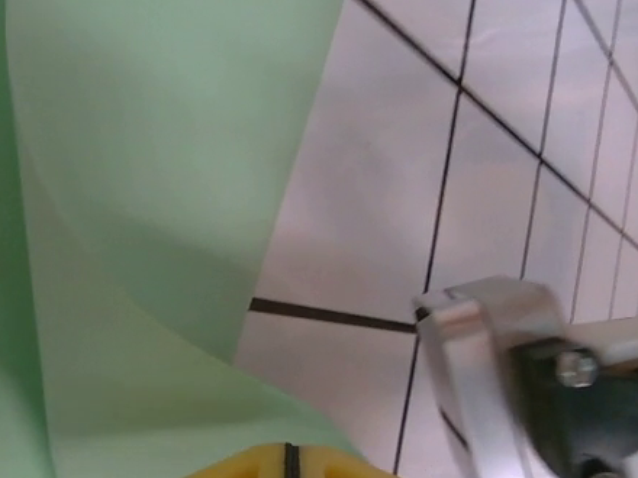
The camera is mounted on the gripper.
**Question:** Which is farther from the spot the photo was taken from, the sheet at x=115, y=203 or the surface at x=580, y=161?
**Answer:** I'd go with the surface at x=580, y=161.

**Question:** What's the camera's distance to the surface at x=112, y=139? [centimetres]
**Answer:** I'd estimate 12.1 cm.

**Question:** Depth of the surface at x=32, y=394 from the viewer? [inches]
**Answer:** The camera is 4.3 in from the surface at x=32, y=394.

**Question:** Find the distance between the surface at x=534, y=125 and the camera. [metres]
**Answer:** The camera is 0.306 m from the surface at x=534, y=125.

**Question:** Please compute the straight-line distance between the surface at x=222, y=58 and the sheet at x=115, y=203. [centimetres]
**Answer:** approx 4.7 cm

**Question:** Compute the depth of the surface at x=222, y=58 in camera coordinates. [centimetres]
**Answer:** About 14.3 cm.

